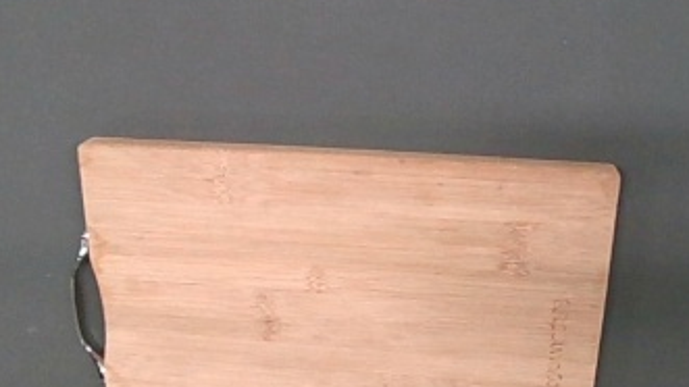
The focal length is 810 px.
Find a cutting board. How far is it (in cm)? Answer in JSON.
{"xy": [329, 315], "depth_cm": 52.2}
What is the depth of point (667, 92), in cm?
46.5
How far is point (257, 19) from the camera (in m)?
0.475
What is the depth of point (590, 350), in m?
0.512
